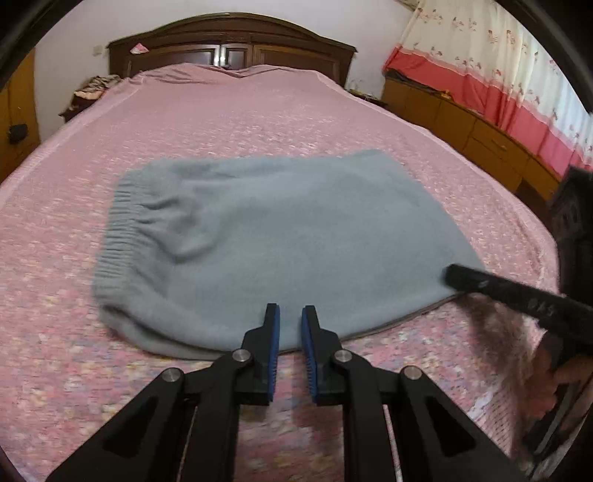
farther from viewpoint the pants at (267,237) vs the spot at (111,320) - The pants at (267,237)
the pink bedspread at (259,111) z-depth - 17.0 inches
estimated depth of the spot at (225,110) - 16.6 inches
